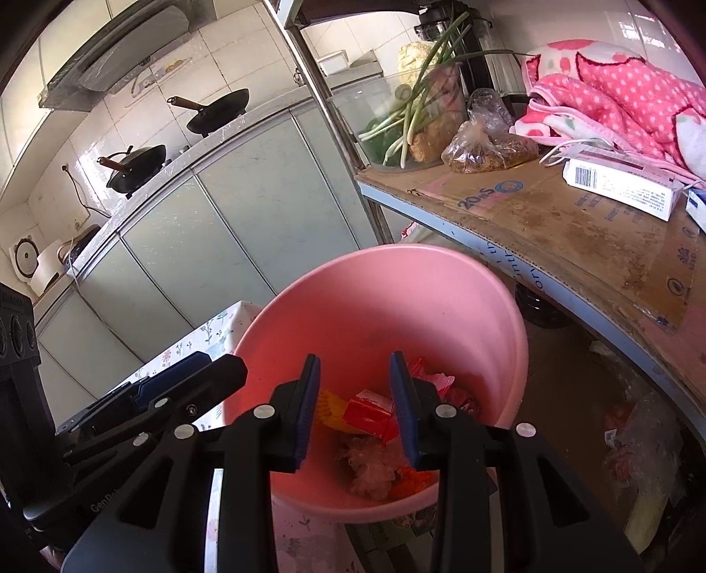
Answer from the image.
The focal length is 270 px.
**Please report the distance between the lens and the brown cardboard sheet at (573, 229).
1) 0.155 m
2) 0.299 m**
1) 0.155 m

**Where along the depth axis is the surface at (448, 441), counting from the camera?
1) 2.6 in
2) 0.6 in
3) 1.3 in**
1) 2.6 in

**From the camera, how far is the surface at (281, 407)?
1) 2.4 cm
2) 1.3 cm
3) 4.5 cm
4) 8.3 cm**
4) 8.3 cm

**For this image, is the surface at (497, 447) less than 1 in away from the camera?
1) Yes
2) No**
2) No

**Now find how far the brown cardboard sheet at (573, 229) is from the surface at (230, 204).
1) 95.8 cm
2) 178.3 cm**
1) 95.8 cm

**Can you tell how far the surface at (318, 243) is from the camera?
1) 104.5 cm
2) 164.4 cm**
1) 104.5 cm

